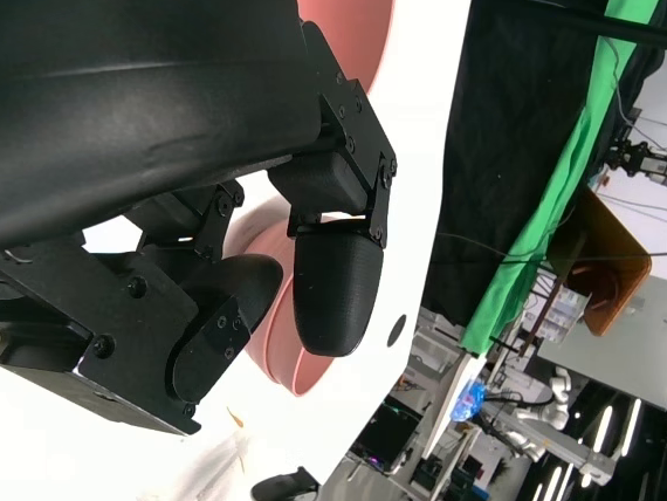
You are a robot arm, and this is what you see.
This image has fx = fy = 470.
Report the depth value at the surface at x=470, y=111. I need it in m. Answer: 0.866 metres
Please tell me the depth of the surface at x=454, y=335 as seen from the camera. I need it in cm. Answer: 123.7 centimetres
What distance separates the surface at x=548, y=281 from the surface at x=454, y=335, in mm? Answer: 345 millimetres
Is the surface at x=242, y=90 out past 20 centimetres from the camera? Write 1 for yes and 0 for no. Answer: 0
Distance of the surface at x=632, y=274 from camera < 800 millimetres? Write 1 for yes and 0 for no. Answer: 0
